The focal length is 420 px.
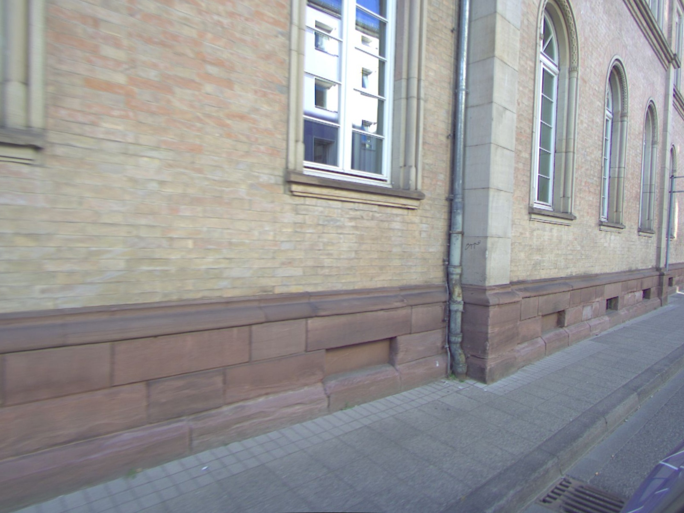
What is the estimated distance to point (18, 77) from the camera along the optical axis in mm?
2086

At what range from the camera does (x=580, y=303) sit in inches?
252

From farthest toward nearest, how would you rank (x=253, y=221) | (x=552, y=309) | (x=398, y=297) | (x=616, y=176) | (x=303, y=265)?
(x=616, y=176) > (x=552, y=309) > (x=398, y=297) > (x=303, y=265) > (x=253, y=221)

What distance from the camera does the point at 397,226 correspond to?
3991mm

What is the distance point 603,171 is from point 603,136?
967mm

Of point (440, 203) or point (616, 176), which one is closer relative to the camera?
point (440, 203)

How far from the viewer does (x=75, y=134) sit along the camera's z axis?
225cm

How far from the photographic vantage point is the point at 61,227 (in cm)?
224

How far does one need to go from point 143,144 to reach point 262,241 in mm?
991

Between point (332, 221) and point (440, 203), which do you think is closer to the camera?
point (332, 221)

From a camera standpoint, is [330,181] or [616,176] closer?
[330,181]

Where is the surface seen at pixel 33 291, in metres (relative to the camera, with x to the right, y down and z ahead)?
(-1.59, 0.17, 2.15)

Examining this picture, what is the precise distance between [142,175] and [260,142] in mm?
853

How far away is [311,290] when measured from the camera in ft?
11.0

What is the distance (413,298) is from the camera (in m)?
4.01

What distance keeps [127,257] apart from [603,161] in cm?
891

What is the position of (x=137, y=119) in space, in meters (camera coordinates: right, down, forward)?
(-1.20, -0.78, 2.46)

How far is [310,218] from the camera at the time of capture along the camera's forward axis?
131 inches

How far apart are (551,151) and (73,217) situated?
6151mm

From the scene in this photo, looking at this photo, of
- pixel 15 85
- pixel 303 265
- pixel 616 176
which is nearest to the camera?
pixel 15 85

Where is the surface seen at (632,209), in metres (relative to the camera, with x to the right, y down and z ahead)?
(5.82, -0.91, 8.62)

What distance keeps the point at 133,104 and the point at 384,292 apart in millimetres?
2429

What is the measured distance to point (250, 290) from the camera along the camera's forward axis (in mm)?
2999
